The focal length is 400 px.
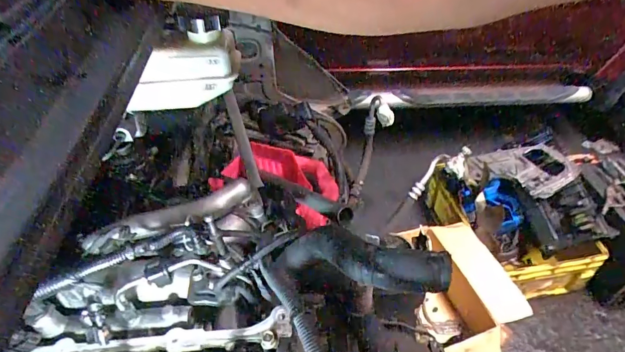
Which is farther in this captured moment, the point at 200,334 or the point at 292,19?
the point at 200,334

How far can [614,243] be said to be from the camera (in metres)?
1.384

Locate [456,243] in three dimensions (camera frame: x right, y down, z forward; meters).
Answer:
(0.518, 0.243, 1.435)

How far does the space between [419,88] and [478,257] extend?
2.965 ft

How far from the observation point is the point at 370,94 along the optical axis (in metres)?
1.924

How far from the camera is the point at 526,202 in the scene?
1.539 meters

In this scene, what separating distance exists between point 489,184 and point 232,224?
1323 millimetres

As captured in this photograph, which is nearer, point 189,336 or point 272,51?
point 189,336

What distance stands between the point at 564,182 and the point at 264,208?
4.648ft

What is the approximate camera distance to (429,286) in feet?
1.340

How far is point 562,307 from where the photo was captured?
1.492 metres

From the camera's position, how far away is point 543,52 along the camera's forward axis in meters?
1.943

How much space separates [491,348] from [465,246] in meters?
0.355

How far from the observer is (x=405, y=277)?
40.9cm

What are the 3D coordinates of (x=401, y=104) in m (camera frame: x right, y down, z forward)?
(0.424, -0.340, 1.902)

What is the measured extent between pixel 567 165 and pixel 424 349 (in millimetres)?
1041

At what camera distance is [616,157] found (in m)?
1.602

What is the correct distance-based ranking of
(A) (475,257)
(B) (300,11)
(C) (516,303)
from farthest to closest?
(A) (475,257)
(C) (516,303)
(B) (300,11)

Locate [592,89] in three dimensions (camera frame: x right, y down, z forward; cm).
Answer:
(148.1, -45.4, 211.0)

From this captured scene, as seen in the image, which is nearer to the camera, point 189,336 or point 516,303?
point 189,336

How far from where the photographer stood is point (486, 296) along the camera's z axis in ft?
4.184

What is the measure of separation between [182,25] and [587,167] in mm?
1675

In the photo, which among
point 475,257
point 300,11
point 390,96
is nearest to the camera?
point 300,11
